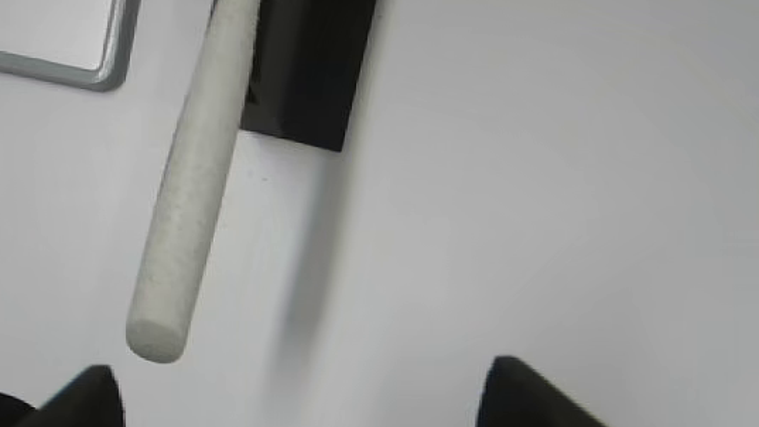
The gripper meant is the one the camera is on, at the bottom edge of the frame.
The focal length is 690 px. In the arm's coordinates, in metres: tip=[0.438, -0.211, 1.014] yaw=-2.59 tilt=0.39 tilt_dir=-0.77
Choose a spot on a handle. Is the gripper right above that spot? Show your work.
Handle: at (188, 202)
Spot straight below the gripper: (340, 300)
Error right in the picture ~ -0.040 m
Error up in the picture ~ 0.042 m
Picture right, in the arm's axes = (cos(yaw), sin(yaw)) = (cos(-2.59), sin(-2.59)) = (-0.852, -0.524)
Picture up, in the arm's axes = (-sin(yaw), cos(yaw)) = (0.524, -0.852)
Move = error right * picture right + error up * picture up = -0.040 * (-0.852, -0.524) + 0.042 * (0.524, -0.852) = (0.056, -0.015) m
Target = tip + move = (0.438, -0.211) + (0.056, -0.015) = (0.494, -0.226) m
Length of the move = sqrt(0.056**2 + (-0.015)**2) = 0.058 m
Lined up (within 0.02 m)? 0.058 >= 0.02, so no
